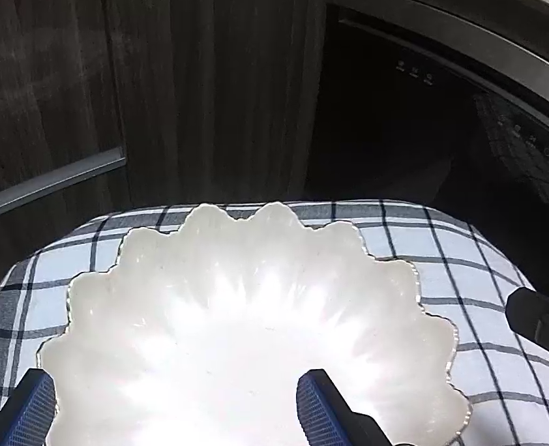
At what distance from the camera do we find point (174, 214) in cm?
41.9

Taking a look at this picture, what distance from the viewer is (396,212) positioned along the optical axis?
0.469 metres

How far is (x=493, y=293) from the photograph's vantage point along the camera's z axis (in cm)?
39.1

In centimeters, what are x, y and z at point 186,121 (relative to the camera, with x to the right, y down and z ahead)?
(-14.5, -17.8, 67.0)

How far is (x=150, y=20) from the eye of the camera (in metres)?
0.516

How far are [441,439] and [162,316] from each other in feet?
0.752

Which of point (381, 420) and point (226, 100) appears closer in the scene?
point (381, 420)

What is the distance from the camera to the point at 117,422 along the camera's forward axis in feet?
0.752

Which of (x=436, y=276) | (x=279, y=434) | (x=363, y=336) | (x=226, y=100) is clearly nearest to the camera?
(x=279, y=434)

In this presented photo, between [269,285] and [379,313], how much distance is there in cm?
9.8

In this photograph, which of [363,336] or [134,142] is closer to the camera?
[363,336]

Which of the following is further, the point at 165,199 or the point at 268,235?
the point at 165,199

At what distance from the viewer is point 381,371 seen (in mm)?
298

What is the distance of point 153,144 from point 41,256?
344 mm

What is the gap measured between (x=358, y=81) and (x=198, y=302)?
1.784ft

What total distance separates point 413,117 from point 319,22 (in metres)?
0.248

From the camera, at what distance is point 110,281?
10.83 inches

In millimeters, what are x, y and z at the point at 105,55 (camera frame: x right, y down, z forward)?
(-226, -248, 501)

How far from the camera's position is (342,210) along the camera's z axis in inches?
17.96

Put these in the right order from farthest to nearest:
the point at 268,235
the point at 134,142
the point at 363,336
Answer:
the point at 134,142 → the point at 268,235 → the point at 363,336

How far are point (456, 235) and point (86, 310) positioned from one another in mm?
411

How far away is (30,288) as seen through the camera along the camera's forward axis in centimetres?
31.6

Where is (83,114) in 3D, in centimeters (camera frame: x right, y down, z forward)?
(-27.3, -16.9, 53.0)
